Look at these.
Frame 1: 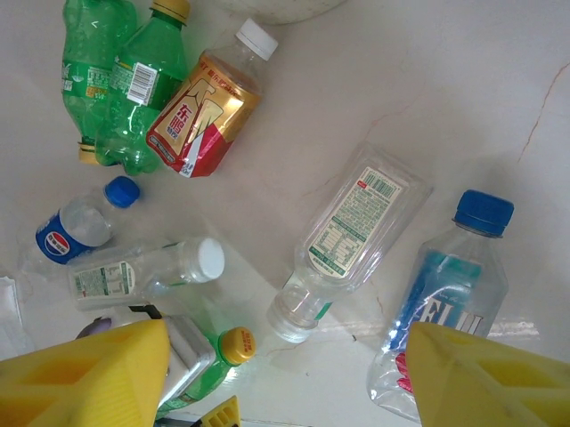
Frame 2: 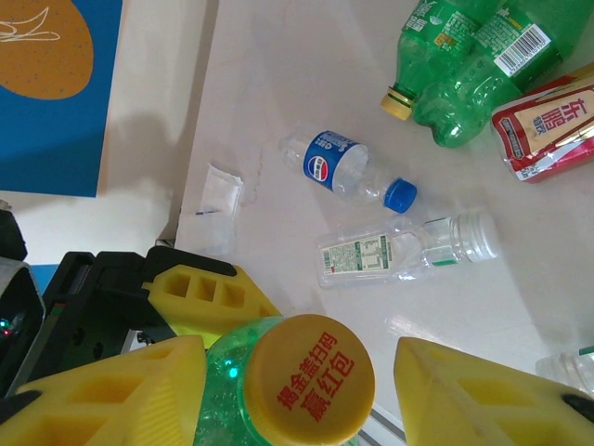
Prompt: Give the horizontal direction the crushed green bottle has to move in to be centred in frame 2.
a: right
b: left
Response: b

